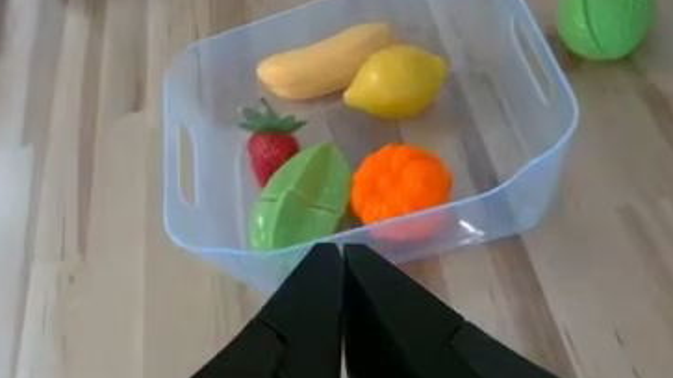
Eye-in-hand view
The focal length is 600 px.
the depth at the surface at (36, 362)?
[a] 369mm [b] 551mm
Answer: a
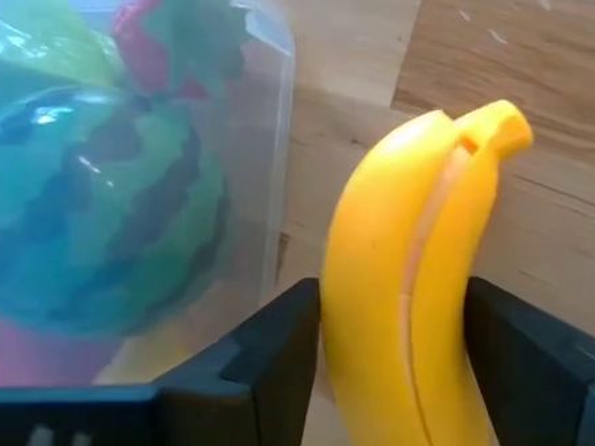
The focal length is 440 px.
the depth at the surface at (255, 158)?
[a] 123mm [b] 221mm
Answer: a
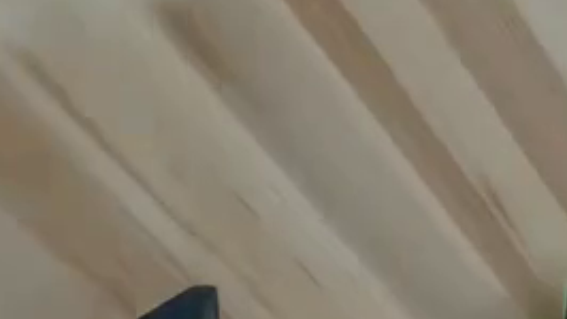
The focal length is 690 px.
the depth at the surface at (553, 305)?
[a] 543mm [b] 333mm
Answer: b
